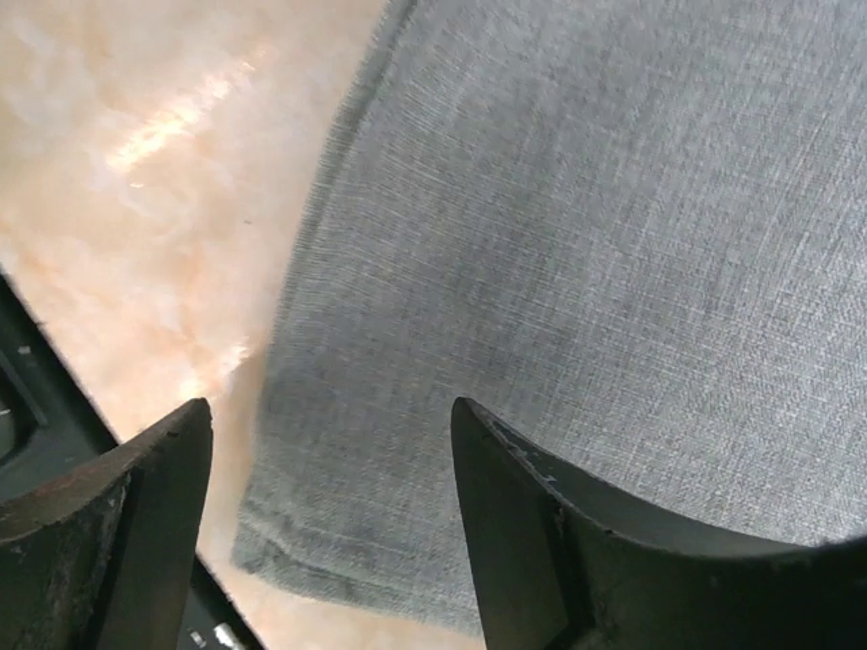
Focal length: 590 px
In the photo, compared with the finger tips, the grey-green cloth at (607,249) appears higher.
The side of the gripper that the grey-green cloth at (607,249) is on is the right.
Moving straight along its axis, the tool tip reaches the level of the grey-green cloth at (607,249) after 3.3 centimeters.
